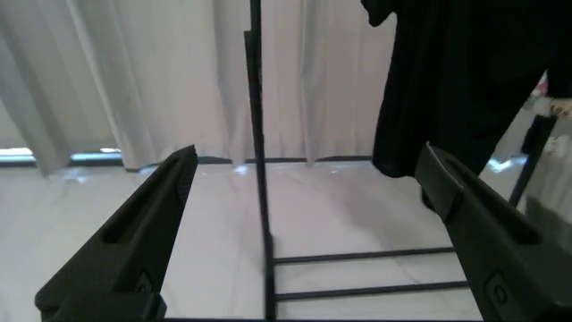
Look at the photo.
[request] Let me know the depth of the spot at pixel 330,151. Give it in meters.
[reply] It's 1.619 m away.
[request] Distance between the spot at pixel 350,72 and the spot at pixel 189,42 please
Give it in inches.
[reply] ~30.9 in
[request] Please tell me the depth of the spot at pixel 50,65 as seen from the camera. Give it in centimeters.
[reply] Maybe 133.2 cm.
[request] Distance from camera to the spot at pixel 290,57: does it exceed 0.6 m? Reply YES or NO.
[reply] YES
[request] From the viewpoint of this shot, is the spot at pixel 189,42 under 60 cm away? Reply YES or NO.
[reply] NO
